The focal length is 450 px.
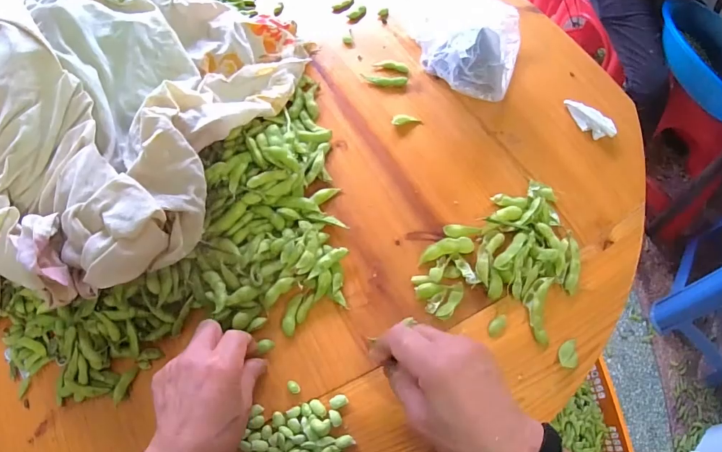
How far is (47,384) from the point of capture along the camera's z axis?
35.2 centimetres

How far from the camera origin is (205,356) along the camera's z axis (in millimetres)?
294

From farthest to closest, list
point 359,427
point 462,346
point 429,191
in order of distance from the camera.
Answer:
point 429,191
point 359,427
point 462,346

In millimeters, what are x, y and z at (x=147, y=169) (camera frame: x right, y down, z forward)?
(-174, -51, 337)

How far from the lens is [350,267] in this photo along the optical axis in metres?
0.410

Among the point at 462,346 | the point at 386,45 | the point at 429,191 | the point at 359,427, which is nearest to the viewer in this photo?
the point at 462,346

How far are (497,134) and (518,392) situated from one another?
273 millimetres

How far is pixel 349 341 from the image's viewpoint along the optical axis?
0.379 meters

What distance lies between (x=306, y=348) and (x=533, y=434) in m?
0.207

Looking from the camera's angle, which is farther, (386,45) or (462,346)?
(386,45)

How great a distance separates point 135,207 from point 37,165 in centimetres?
13.7

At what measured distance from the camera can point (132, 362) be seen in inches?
14.43

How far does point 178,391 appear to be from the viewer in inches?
11.01

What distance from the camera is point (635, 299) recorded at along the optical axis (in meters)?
1.193

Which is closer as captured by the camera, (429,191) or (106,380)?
(106,380)

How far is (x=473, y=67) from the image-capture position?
1.485 feet

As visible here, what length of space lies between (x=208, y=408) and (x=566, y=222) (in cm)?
37.7

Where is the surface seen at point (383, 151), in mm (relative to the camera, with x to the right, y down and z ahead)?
(24, -79, 468)

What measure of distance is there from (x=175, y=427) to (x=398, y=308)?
0.213 meters

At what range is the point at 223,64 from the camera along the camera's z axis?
45.9cm

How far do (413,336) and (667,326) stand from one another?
4.315ft

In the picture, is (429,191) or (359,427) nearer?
(359,427)

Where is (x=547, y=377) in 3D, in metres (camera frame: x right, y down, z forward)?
(0.175, 0.131, 0.365)
